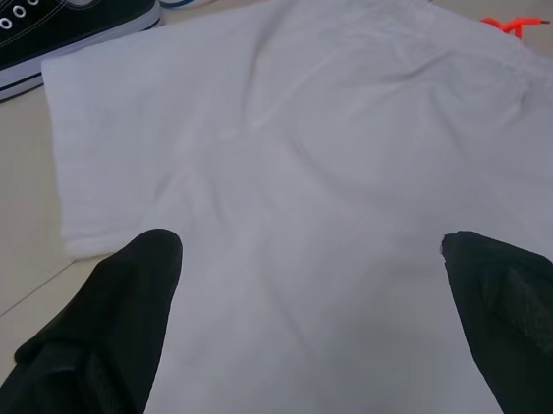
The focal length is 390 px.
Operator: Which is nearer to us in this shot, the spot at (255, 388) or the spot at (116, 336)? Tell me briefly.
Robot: The nearer one is the spot at (116, 336).
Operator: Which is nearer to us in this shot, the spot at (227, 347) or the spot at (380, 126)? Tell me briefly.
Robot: The nearer one is the spot at (227, 347).
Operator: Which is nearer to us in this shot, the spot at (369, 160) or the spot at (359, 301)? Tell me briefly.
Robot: The nearer one is the spot at (359, 301).
